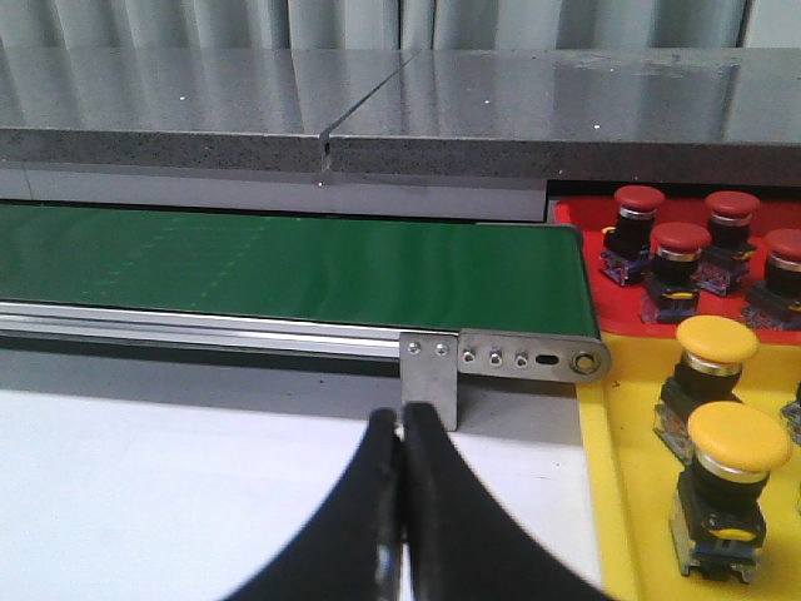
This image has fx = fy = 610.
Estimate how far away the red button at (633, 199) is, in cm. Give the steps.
True size ≈ 3.6 cm
Opposite edges: (615, 199), (663, 199)
Size in the image = 663 - 615 = 48 px
Depth = focal length * true size / size in the image = 610 * 3.6 / 48 = 45.8 cm
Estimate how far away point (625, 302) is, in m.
0.49
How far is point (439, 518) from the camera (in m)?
0.08
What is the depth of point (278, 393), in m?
0.41
